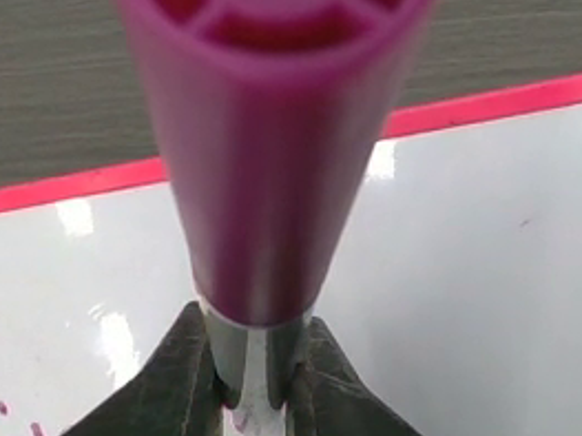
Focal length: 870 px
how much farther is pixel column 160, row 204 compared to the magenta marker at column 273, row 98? 6.0in
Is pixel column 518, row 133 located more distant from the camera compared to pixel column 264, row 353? yes
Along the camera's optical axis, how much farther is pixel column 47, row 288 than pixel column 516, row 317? 1.1in
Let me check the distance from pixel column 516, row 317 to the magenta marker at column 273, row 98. 5.5in
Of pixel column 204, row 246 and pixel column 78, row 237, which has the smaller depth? pixel column 204, row 246
